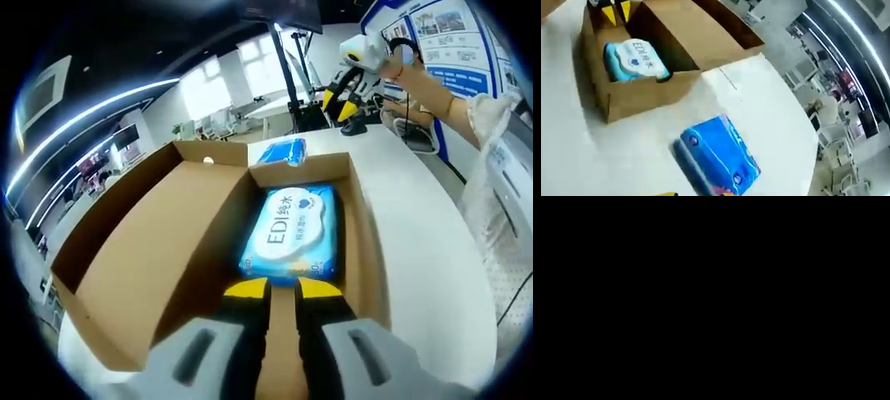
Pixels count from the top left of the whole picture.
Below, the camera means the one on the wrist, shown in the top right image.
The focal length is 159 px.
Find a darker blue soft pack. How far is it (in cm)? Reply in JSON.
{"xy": [718, 156], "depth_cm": 22.7}
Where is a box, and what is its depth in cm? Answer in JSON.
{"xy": [639, 92], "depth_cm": 20.8}
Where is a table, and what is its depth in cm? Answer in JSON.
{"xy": [575, 165], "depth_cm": 16.5}
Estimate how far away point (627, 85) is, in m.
0.180
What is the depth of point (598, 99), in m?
0.220
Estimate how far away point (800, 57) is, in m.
0.887
